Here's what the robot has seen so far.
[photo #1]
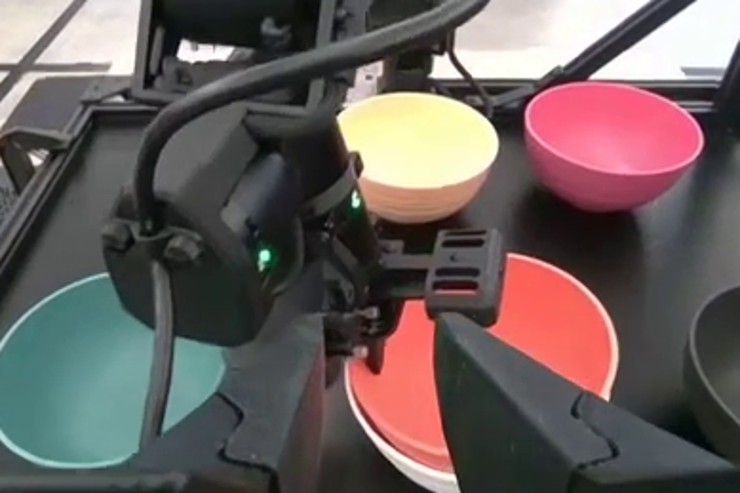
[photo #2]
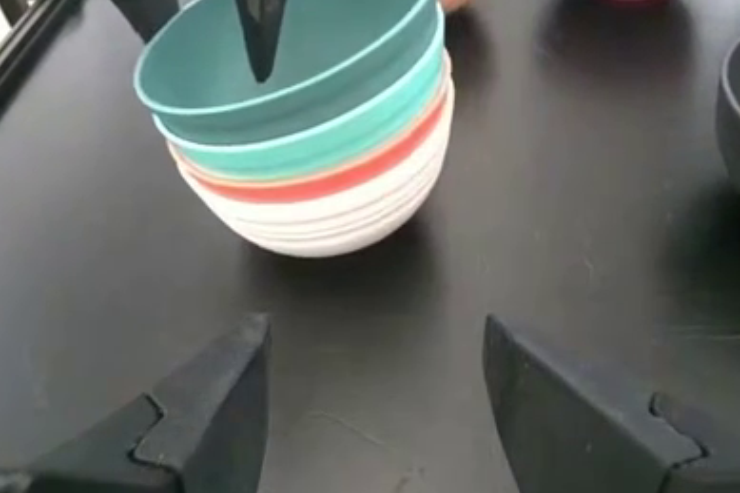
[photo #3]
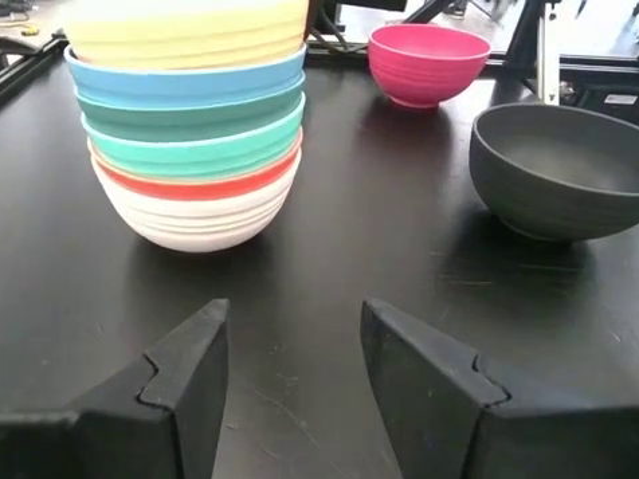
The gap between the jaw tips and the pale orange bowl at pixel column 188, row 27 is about 16 centimeters.
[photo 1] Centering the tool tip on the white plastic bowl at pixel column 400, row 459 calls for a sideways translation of 3 centimeters to the right.
